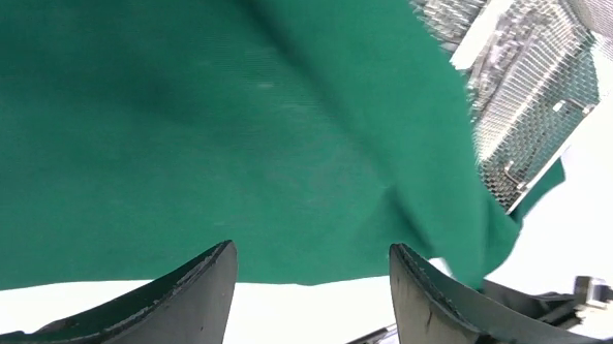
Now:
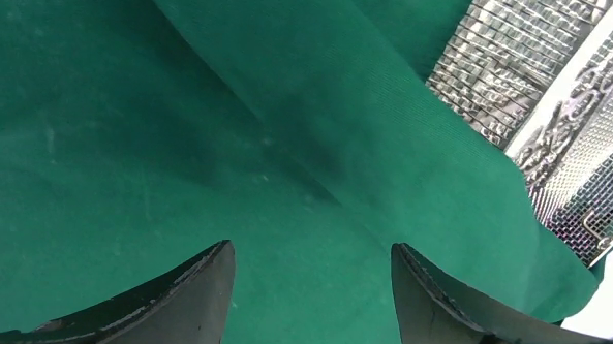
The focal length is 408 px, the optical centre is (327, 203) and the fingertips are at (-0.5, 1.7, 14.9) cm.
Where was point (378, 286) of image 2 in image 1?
[353, 201]
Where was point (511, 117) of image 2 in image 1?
[450, 35]
